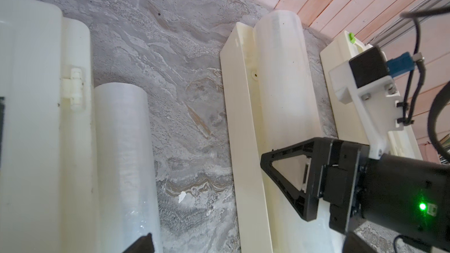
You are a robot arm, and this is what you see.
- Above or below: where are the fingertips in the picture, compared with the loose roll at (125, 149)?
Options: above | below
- below
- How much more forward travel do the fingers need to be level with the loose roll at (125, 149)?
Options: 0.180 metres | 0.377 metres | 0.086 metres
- 0.086 metres
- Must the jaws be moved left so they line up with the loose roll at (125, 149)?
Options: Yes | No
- Yes
